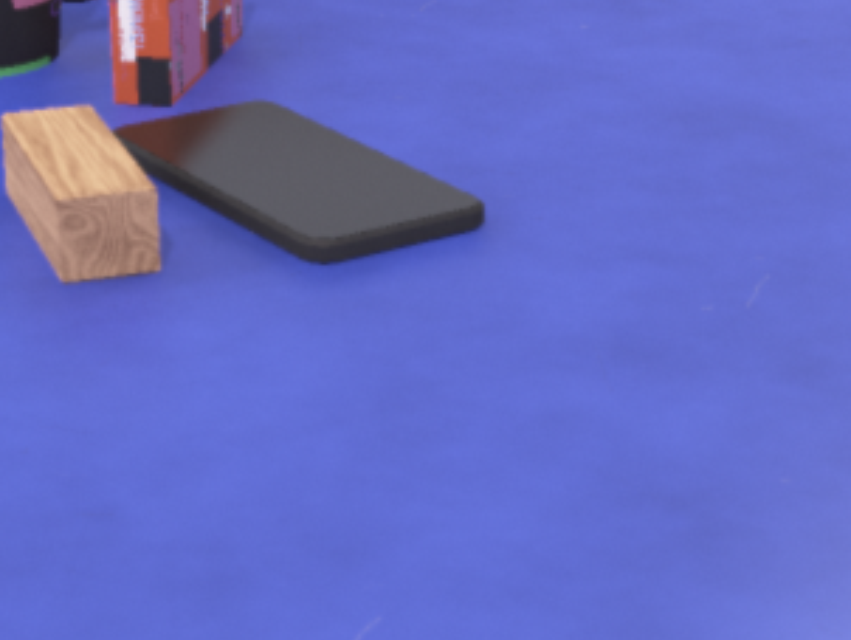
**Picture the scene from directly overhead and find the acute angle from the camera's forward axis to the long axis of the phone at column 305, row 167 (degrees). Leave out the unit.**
35

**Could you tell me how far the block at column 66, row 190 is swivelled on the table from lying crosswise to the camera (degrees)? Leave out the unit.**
70

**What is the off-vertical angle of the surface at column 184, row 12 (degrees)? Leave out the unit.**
0

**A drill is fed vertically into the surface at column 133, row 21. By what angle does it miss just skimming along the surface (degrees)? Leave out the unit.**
0

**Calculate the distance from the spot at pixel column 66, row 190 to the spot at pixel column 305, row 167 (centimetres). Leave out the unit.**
10.8

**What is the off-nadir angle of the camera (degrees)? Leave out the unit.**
68

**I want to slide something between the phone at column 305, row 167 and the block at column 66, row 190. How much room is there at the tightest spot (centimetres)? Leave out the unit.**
1.9

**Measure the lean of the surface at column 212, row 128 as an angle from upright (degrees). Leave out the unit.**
90

